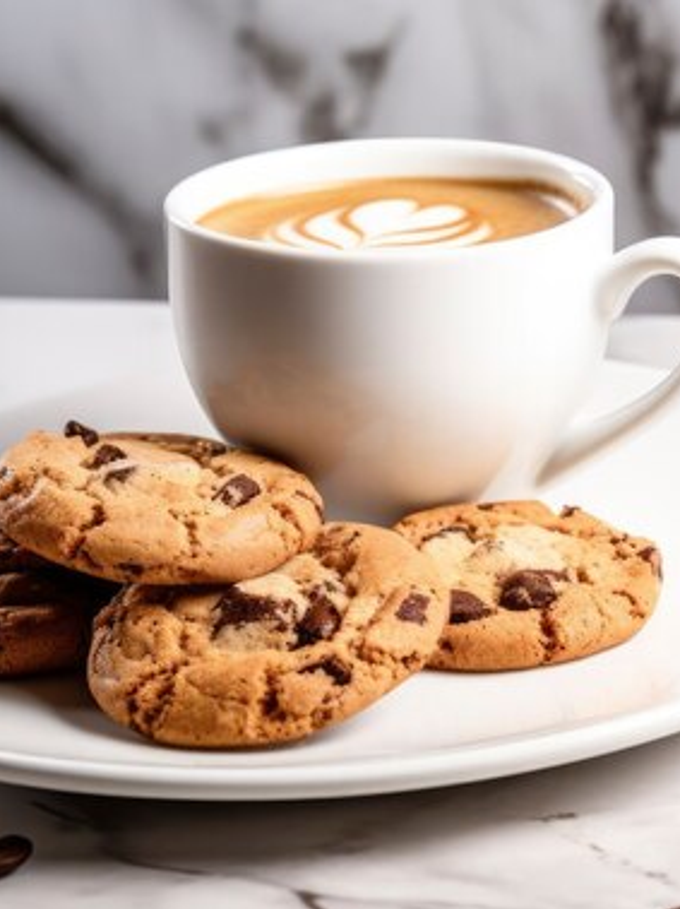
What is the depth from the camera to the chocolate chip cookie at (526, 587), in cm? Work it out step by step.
Edges: (393, 527), (661, 585)
Actual span parallel to the image plane ≈ 5.7 cm
Span in pixels = √((661 - 393)² + (585 - 527)²) = 274 px
Focal length ≈ 3420 px
Distance = focal length · actual span / span in pixels = 3420 · 5.7 / 274 = 71.1 cm
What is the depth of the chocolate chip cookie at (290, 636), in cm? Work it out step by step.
Edges: (92, 699), (448, 589)
Actual span parallel to the image plane ≈ 7.2 cm
Span in pixels = √((448 - 92)² + (699 - 589)²) = 373 px
Distance = focal length · actual span / span in pixels = 3420 · 7.2 / 373 = 66.0 cm
